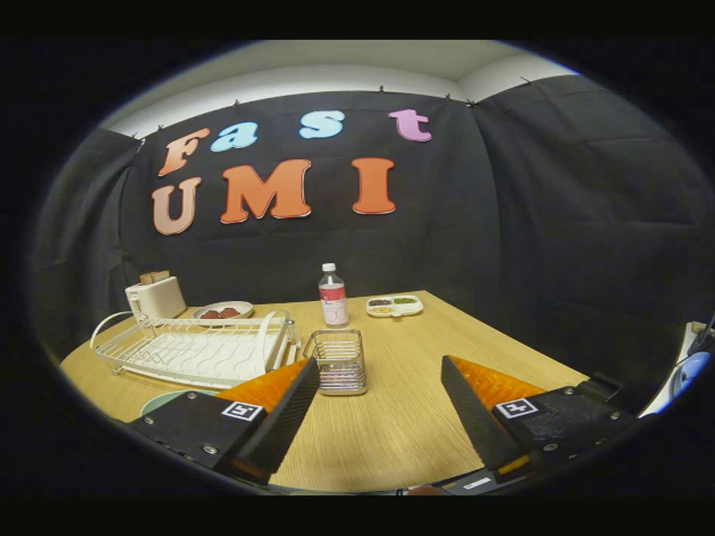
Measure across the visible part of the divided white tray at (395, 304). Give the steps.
Physical size ≈ 15.9 cm
Opposite edges: (366, 306), (424, 306)
Size in the image = 424 - 366 = 58 px
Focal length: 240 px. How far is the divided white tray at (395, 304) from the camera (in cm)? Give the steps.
Depth = focal length · physical size / size in the image = 240 · 15.9 / 58 = 65.8 cm
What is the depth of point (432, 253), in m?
0.908
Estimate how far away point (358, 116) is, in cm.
74.3
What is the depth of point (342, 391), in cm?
29.4
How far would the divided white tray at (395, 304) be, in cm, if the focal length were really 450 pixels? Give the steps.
Depth = focal length · physical size / size in the image = 450 · 15.9 / 58 = 123.4 cm
